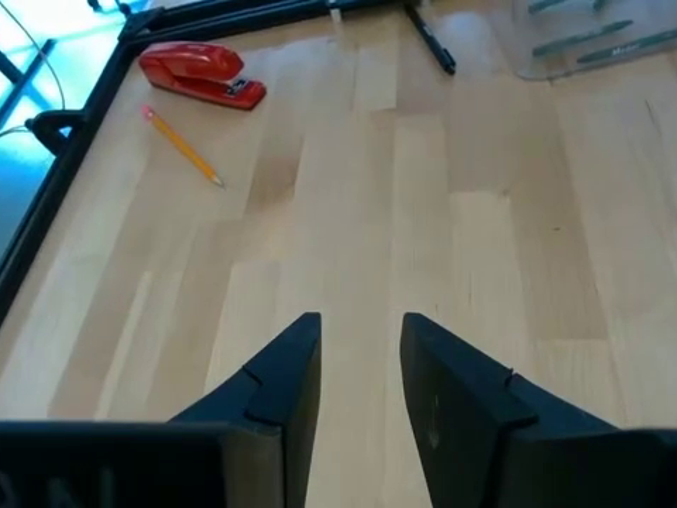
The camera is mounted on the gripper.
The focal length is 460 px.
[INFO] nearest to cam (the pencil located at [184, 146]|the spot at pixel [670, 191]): The spot at pixel [670, 191]
